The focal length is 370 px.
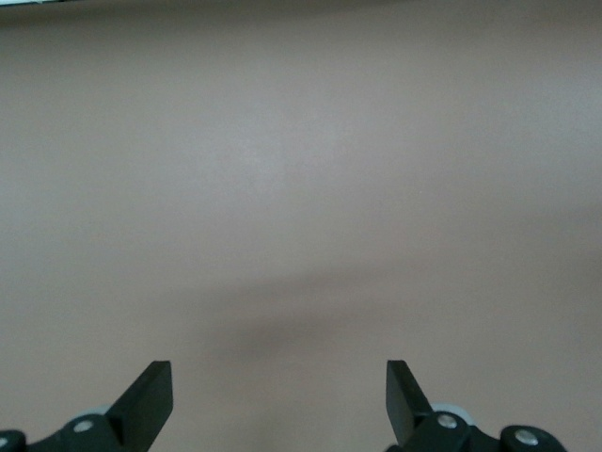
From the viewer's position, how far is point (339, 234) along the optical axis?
2.033ft

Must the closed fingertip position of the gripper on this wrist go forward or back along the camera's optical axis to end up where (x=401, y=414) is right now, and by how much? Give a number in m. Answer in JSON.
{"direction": "back", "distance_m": 0.036}

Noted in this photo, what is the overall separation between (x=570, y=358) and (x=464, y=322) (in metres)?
0.218

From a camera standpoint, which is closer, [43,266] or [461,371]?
[43,266]

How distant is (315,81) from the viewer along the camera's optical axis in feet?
1.947

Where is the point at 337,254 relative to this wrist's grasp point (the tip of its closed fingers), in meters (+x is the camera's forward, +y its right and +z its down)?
(0.459, 0.067, -0.020)

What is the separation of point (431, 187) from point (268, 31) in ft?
1.217

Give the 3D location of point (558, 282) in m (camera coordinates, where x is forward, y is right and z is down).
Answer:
(0.650, 0.458, 0.095)

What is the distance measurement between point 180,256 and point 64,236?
0.624 ft

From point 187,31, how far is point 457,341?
0.694 metres

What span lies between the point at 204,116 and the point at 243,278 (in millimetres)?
273

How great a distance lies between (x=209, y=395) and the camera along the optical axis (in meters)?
0.632

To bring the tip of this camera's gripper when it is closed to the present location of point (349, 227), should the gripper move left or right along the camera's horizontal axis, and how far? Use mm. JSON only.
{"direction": "right", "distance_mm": 87}

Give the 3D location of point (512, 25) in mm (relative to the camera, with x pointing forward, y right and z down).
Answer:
(603, 347, -340)

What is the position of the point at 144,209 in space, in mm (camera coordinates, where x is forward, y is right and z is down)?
(597, -262, -34)

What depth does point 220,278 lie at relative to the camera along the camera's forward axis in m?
0.615

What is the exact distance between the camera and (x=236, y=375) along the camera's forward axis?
0.632 m

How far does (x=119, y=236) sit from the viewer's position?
1.965ft

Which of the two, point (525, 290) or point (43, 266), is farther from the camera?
point (525, 290)

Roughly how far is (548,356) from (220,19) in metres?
0.817

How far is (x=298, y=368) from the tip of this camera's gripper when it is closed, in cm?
50.6

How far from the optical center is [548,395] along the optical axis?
67.0 centimetres

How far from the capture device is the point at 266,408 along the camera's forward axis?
25.21 inches

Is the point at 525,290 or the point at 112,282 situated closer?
the point at 112,282

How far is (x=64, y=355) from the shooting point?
2.007 feet
